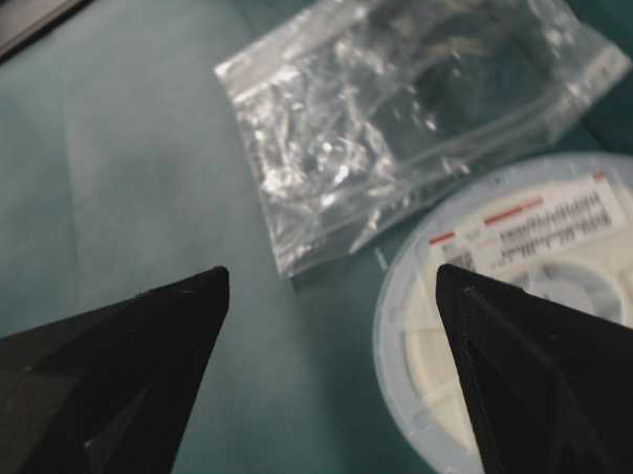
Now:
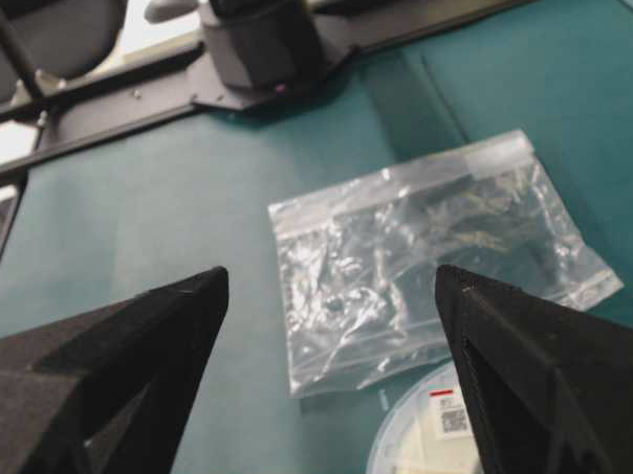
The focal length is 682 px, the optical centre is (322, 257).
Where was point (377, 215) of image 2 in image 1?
[337, 47]
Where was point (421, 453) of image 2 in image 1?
[430, 311]
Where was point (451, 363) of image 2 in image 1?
[446, 201]
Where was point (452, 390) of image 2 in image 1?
[453, 233]
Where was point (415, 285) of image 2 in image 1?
[394, 118]
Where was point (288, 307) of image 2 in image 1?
[260, 178]
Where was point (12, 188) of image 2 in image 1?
out of view
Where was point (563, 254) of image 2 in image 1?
[556, 41]
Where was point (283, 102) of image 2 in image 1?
out of view
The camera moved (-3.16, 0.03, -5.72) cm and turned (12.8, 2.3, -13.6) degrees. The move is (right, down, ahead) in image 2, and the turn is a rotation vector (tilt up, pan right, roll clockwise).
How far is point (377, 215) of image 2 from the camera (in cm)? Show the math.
Match in image 1: (337, 47)
Lens distortion: small
With the camera's turn undone = (337, 47) rotated by (-12.8, -2.3, 13.6) degrees = (339, 210)
Disparity in x = 339 − 377 = -38 px
Pixels from centre = 339 − 322 = 17 px
Depth = (focal length × move right − pixels from centre × move ahead) ÷ disparity = (682 × (-3.16) − 17 × (-5.72)) ÷ (-38) = (-2155.12 − (-97.24)) ÷ (-38) = -2057.88 ÷ (-38) = 54.2 cm
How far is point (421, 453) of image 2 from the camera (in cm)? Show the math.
Match in image 1: (430, 311)
Lens distortion: small
With the camera's turn undone = (430, 311) rotated by (-12.8, -2.3, 13.6) degrees = (372, 490)
Disparity in x = 372 − 421 = -49 px
Pixels from centre = 372 − 322 = 50 px
Depth = (focal length × move right − pixels from centre × move ahead) ÷ disparity = (682 × (-3.16) − 50 × (-5.72)) ÷ (-49) = (-2155.12 − (-286)) ÷ (-49) = -1869.12 ÷ (-49) = 38.1 cm
